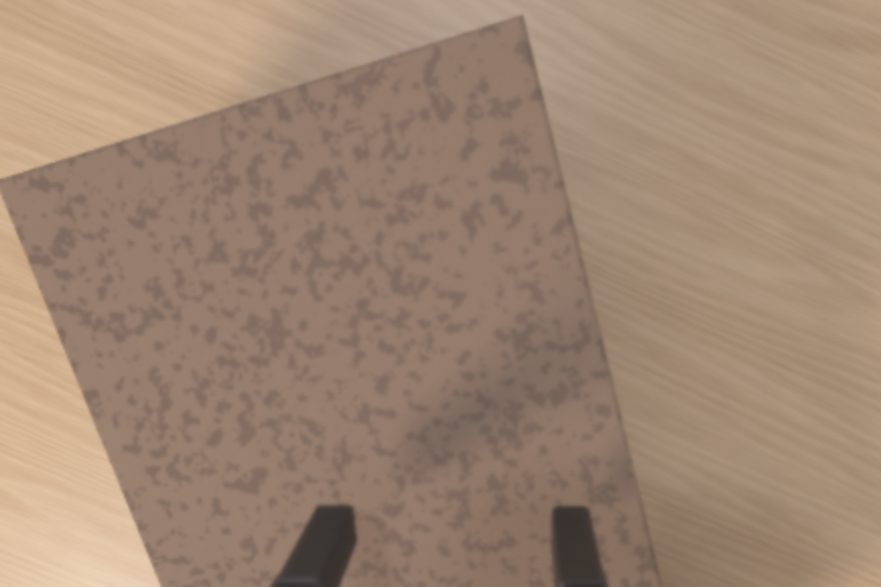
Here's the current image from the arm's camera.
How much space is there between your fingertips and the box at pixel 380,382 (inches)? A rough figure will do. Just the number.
1

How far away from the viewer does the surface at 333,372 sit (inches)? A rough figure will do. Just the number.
4

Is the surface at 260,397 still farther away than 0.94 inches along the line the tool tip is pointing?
no

